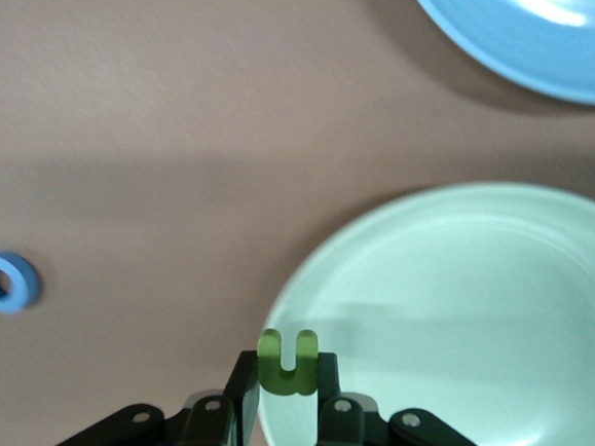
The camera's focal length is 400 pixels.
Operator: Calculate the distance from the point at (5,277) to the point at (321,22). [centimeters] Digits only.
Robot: 20.9
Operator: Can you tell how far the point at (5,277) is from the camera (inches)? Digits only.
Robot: 8.6
